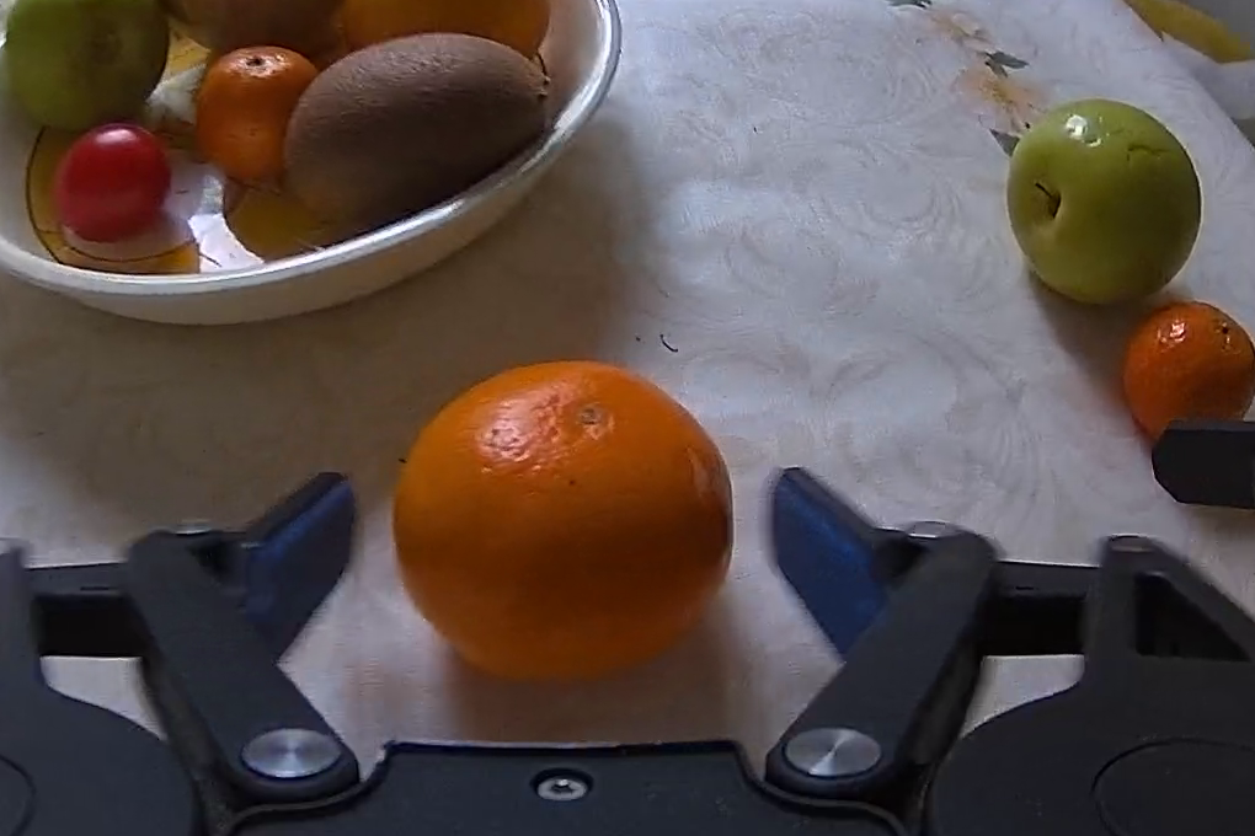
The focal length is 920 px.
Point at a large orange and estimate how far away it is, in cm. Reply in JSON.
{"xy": [565, 518], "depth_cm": 12.6}
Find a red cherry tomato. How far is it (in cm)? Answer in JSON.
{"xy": [110, 182], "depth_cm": 21.0}
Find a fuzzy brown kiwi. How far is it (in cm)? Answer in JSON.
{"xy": [415, 124], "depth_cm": 19.6}
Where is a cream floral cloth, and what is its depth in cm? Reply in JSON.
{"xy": [747, 186], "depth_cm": 24.7}
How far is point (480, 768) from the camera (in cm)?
6.1
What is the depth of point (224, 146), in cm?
22.5
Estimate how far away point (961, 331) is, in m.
0.212
